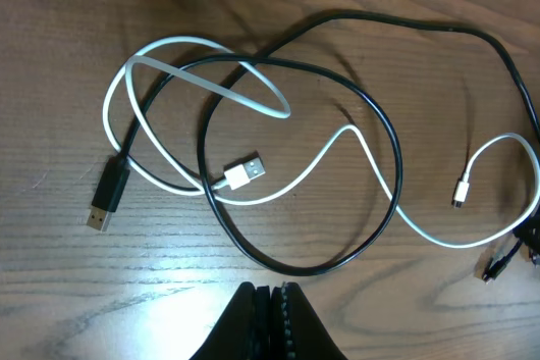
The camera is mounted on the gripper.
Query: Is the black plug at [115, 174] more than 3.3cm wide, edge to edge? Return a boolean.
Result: false
